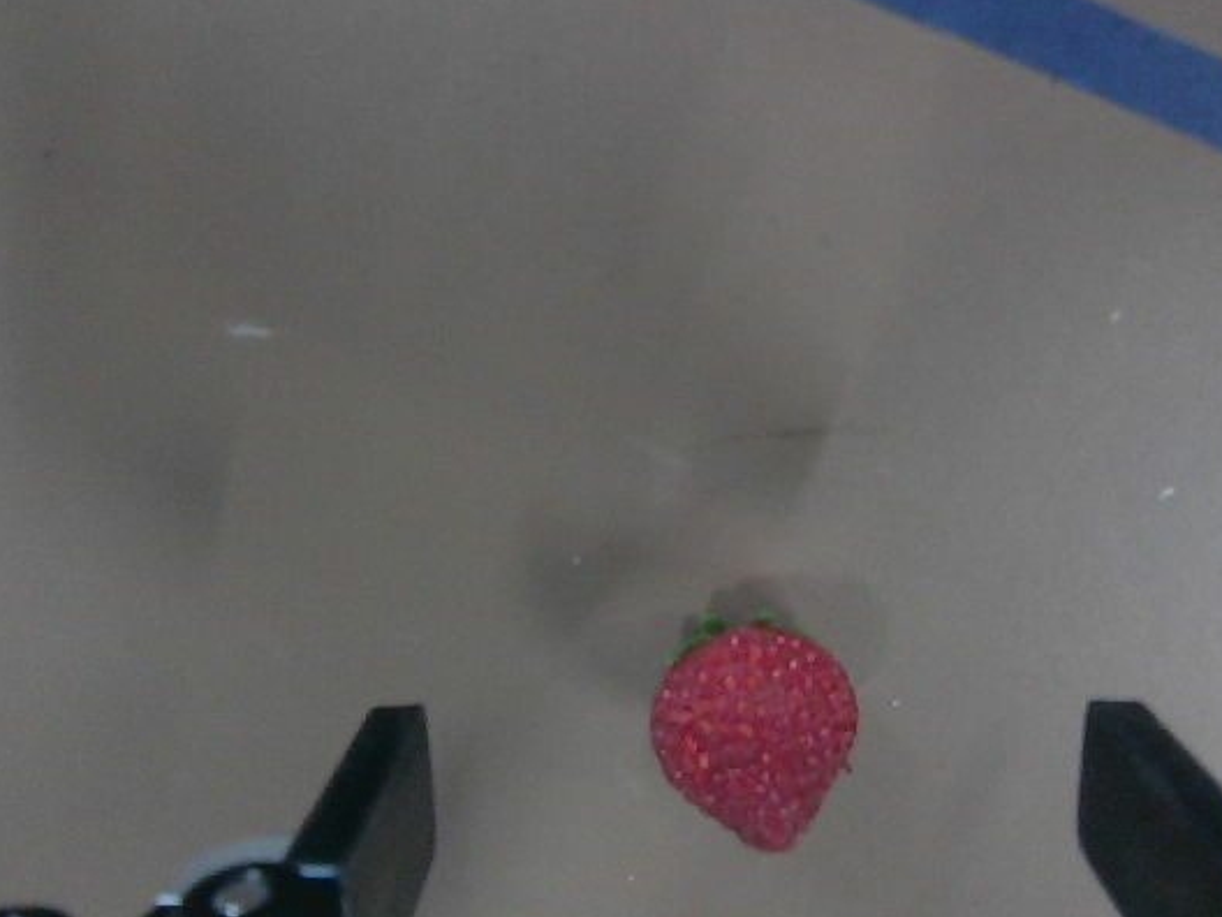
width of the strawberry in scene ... 2.8 cm
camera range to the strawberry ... 15.5 cm
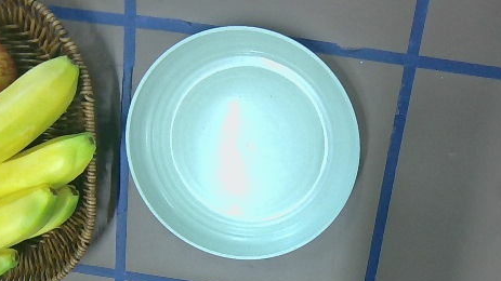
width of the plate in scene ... 19.7 cm
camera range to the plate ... 44.0 cm
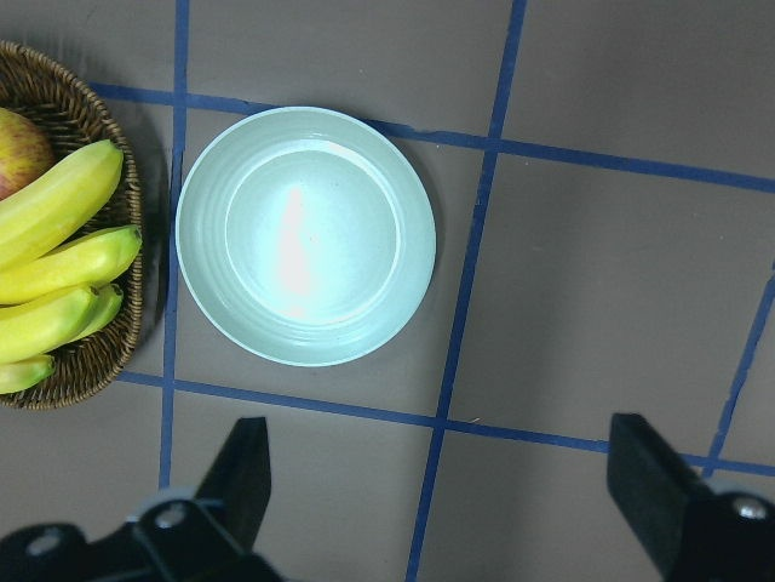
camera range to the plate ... 44.4 cm
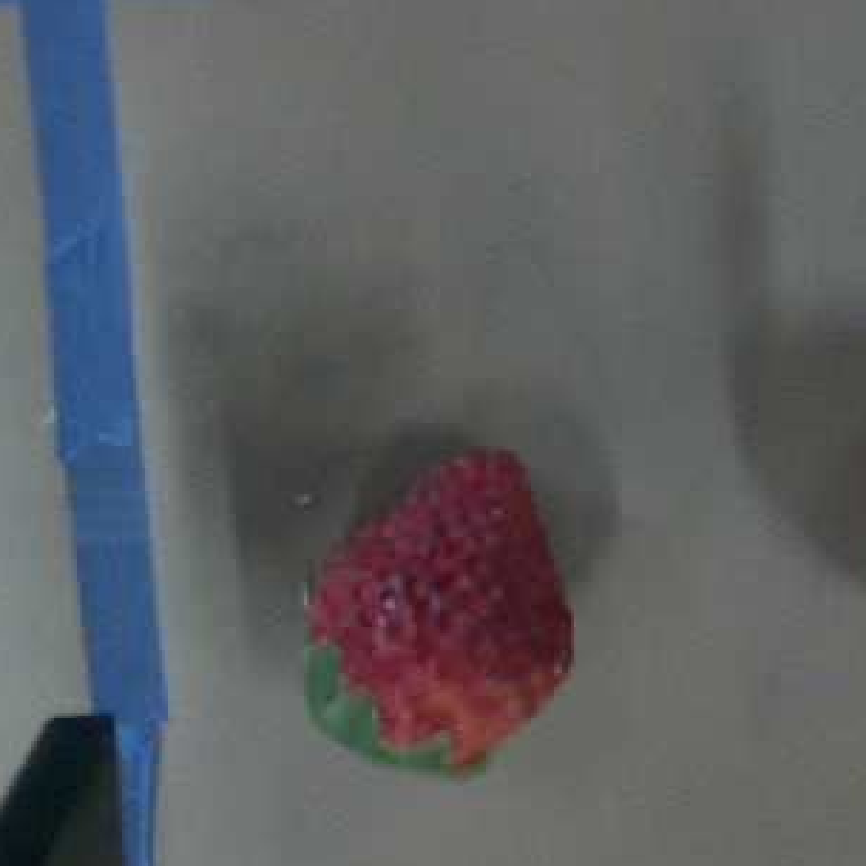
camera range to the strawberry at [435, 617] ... 15.2 cm
